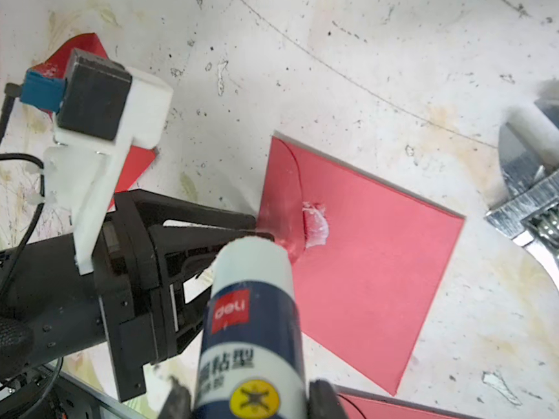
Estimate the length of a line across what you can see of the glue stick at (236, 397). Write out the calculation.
Real size ≈ 2.2 cm
Edge pixels: (195, 396), (306, 401)
Apparent size = √((306 − 195)² + (401 − 396)²) = 111 px
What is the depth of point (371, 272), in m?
0.239
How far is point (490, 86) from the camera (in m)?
0.188
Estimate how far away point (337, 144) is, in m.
0.238
